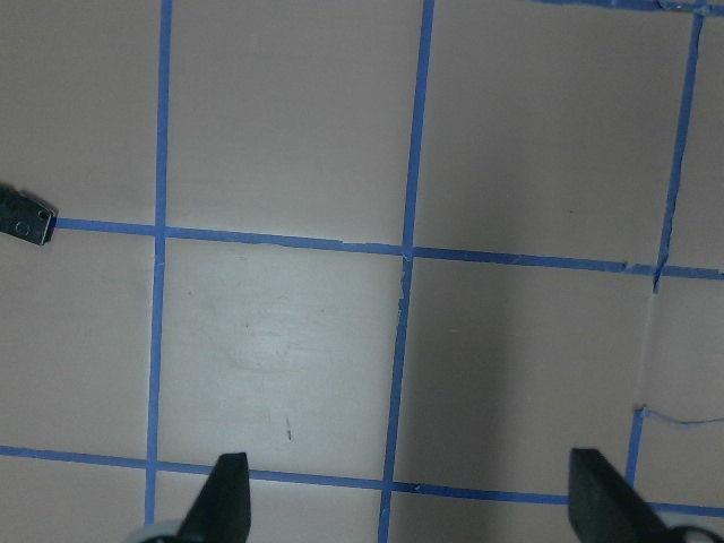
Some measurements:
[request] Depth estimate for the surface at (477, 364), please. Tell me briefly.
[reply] 518 millimetres.
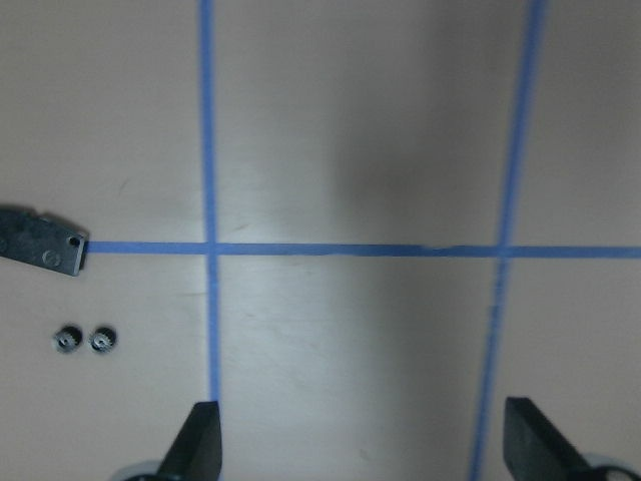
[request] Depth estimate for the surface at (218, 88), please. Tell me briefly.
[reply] 317 millimetres.
